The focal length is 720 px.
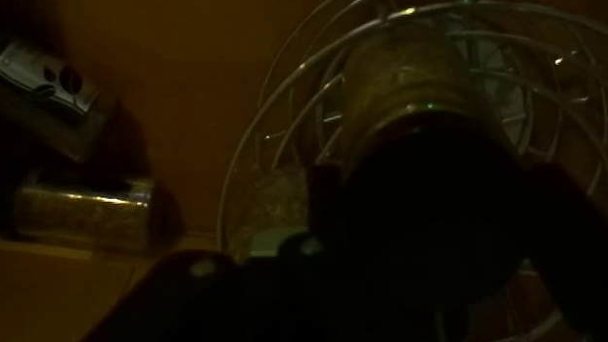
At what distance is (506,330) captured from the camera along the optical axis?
442 mm

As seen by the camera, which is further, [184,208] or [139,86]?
[184,208]

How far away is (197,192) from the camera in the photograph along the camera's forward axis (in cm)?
43.3

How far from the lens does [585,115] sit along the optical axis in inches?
15.57

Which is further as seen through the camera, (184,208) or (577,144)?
(184,208)

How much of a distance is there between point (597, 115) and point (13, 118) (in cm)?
31.7

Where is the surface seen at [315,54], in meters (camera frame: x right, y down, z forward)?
(0.006, -0.063, 0.381)

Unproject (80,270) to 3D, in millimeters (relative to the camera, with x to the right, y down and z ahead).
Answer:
(-123, 54, 400)

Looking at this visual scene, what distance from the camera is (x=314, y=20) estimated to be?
0.389 m

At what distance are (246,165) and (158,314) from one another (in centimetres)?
31.8

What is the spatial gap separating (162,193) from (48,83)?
94 mm

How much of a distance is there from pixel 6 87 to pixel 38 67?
0.063 feet

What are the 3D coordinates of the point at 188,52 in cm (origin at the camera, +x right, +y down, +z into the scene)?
(-6.5, -6.7, 40.1)

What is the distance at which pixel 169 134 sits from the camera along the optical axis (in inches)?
16.55

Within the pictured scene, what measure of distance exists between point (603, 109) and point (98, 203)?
0.284 meters

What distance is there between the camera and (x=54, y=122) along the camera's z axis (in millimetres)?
379

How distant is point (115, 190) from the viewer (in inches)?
15.96

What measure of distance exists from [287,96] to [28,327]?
0.178 m

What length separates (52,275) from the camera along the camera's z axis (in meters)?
0.394

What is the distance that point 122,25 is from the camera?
1.304 ft
